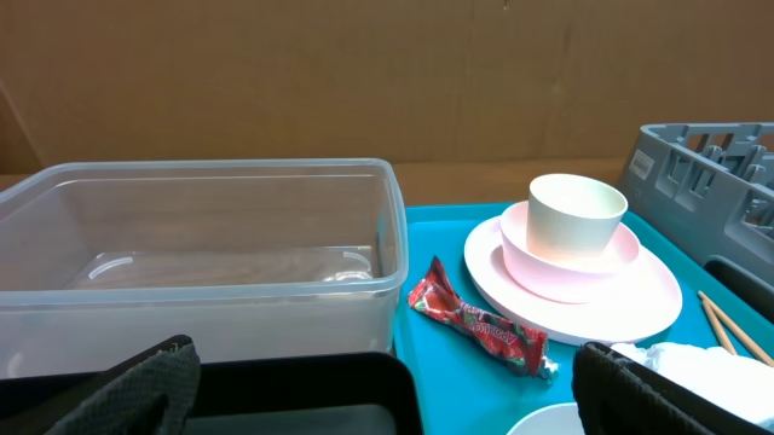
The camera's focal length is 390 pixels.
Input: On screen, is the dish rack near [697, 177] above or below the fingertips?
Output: above
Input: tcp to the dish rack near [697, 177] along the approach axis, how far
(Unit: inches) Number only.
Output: 11.9
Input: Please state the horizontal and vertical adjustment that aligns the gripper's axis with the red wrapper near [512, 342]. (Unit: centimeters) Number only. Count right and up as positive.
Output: (+8.6, -12.5)
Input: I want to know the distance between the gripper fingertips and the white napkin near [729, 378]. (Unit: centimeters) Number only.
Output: 26.3
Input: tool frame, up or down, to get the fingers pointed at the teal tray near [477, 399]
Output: down
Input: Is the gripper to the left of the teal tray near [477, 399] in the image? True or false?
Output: true
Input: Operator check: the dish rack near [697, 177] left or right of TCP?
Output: right
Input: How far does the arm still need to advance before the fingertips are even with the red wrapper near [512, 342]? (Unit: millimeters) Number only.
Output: 136
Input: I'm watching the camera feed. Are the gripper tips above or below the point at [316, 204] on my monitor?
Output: below
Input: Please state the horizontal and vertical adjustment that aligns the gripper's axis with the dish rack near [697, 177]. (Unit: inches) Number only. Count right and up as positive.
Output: (+12.3, -2.5)
